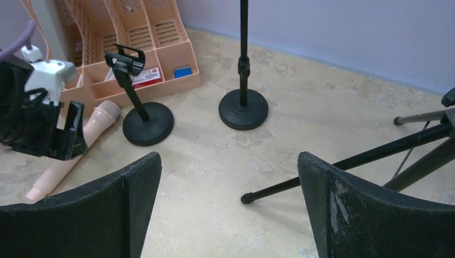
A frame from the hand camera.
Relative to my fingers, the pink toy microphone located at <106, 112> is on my left.
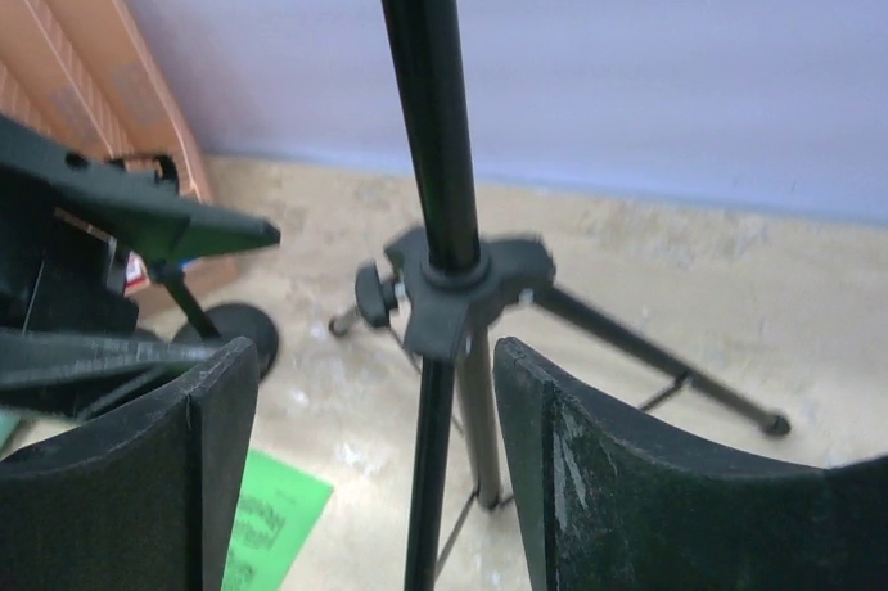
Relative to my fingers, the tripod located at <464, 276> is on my right.
